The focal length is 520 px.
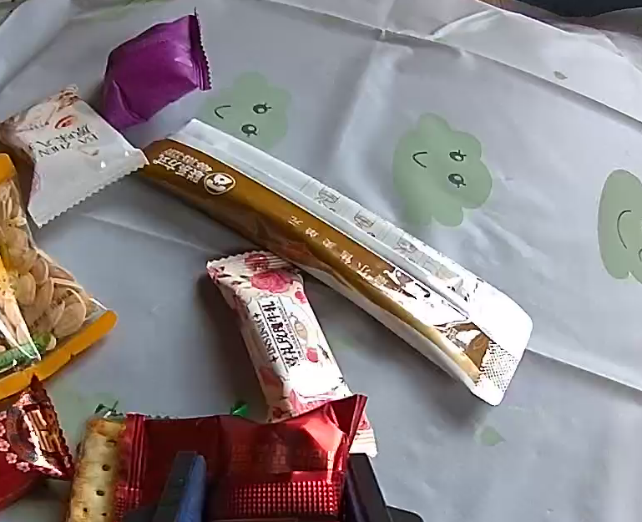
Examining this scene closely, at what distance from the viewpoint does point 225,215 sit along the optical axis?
19.2 cm

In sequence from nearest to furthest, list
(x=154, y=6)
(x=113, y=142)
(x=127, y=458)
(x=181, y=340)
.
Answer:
(x=127, y=458) < (x=181, y=340) < (x=113, y=142) < (x=154, y=6)

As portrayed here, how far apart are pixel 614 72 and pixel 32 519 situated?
0.386m

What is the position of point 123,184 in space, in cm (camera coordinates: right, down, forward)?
(-8.3, -3.4, 20.6)

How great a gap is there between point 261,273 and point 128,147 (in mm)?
78

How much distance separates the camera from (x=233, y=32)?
26.6 centimetres

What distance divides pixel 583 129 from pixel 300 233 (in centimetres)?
17.4

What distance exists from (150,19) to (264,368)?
0.737 ft

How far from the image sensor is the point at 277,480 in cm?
10.2

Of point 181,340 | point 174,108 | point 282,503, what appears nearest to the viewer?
point 282,503

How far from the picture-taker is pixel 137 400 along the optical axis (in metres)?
0.158

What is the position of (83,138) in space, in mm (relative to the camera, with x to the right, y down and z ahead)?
(-100, -55, 199)

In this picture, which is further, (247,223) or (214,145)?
(214,145)

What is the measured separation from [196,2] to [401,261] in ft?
0.665

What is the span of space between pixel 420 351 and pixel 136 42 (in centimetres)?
18.1

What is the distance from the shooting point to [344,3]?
29.0cm

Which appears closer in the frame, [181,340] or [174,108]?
[181,340]

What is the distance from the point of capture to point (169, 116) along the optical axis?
9.07 inches

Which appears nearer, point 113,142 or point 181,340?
point 181,340

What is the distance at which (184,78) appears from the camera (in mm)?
203

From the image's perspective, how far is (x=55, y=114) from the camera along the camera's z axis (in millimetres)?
211

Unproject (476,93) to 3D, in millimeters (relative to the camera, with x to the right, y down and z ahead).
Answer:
(82, -89, 251)

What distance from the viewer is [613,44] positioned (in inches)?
21.06
